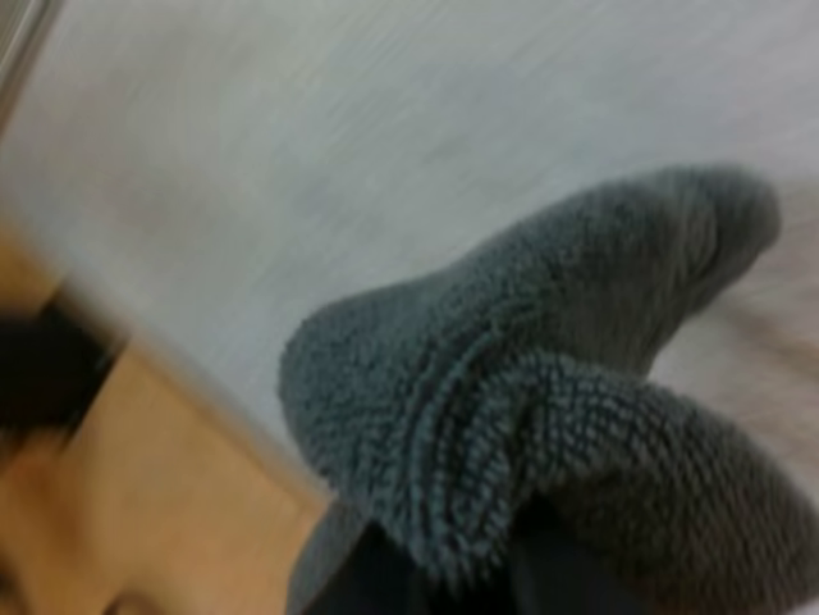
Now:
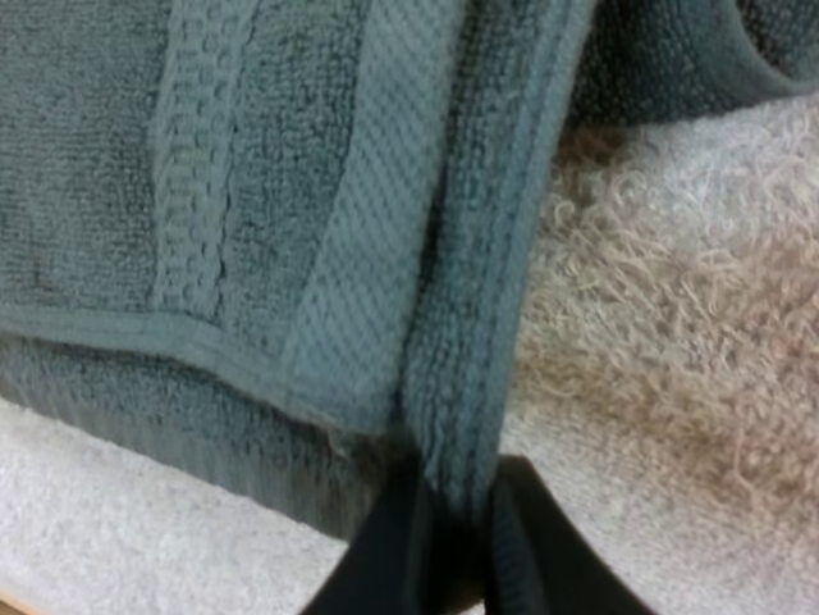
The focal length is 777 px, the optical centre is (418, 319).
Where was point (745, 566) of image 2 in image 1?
out of view
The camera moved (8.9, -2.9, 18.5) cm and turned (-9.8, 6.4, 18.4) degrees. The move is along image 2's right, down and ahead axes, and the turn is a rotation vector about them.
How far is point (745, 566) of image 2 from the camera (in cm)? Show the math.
In image 1: out of view, so can't triangulate
Depth by eye ~ 17.4 cm
